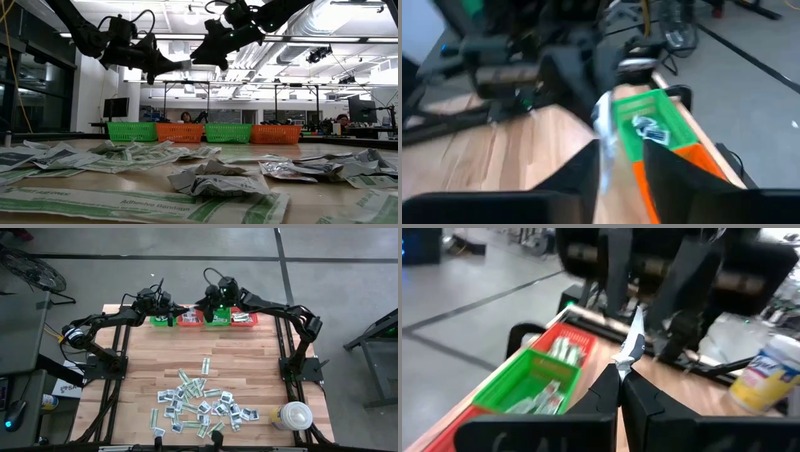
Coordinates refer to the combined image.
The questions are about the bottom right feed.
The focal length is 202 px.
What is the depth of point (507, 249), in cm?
471.9
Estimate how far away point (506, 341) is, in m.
1.859
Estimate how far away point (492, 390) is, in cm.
28.9
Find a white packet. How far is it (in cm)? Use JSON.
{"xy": [633, 343], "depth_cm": 10.1}
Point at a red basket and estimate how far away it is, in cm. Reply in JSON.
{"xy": [567, 343], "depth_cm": 46.7}
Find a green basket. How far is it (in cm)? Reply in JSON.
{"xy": [529, 383], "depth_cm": 37.8}
